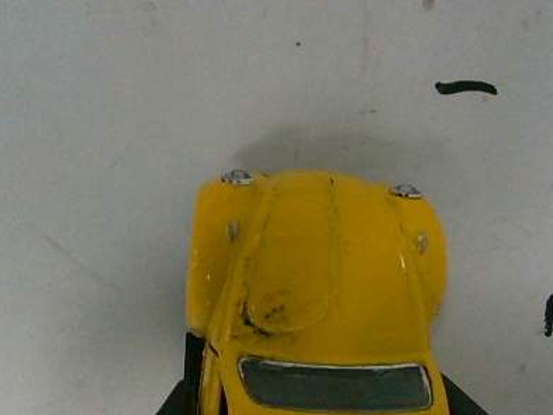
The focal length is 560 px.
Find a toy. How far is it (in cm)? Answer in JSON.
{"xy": [329, 386], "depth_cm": 8.1}
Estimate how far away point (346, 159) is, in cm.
11.6
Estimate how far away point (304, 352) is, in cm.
8.4
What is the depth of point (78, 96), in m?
0.111
